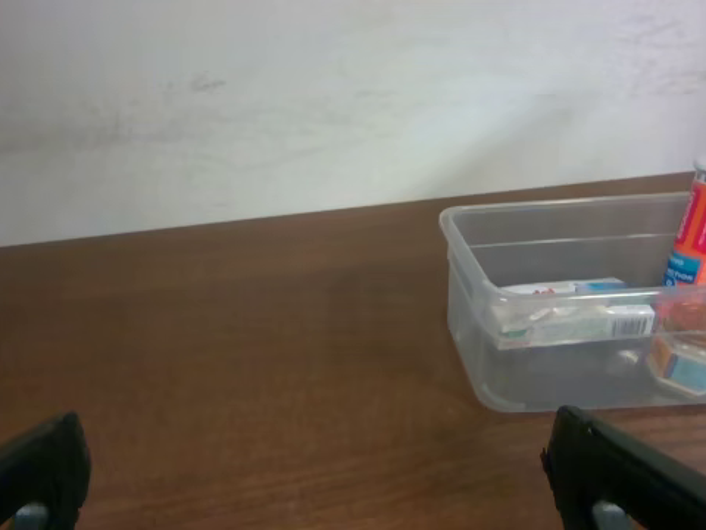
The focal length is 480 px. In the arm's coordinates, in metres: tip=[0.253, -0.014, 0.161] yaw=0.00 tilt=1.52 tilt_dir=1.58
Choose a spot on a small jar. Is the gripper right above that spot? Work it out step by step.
Small jar: at (697, 339)
Where the gripper would land: below the picture
Error right in the picture: about 0.219 m
Error up in the picture: about 0.161 m
Picture right, in the arm's axes = (cos(yaw), sin(yaw)) = (cos(0.00), sin(0.00)) = (1.000, 0.000)
Picture up, in the arm's axes = (-sin(yaw), cos(yaw)) = (0.000, 1.000)
Move = error right * picture right + error up * picture up = 0.219 * (1.000, 0.000) + 0.161 * (0.000, 1.000) = (0.219, 0.161) m
Goal = tip + move = (0.253, -0.014) + (0.219, 0.161) = (0.472, 0.147) m
Distance to move = sqrt(0.219^2 + 0.161^2) = 0.272 m
Lined up (within 0.02 m)? 0.272 >= 0.02, so no
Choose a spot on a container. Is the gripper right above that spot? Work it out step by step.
Container: at (544, 242)
Where the gripper would land: below the picture
Error right in the picture: about 0.172 m
Error up in the picture: about 0.277 m
Picture right, in the arm's axes = (cos(yaw), sin(yaw)) = (cos(0.00), sin(0.00)) = (1.000, 0.000)
Picture up, in the arm's axes = (-sin(yaw), cos(yaw)) = (0.000, 1.000)
Move = error right * picture right + error up * picture up = 0.172 * (1.000, 0.000) + 0.277 * (0.000, 1.000) = (0.172, 0.277) m
Goal = tip + move = (0.253, -0.014) + (0.172, 0.277) = (0.425, 0.263) m
Distance to move = sqrt(0.172^2 + 0.277^2) = 0.326 m
Lined up (within 0.02 m)? 0.326 >= 0.02, so no
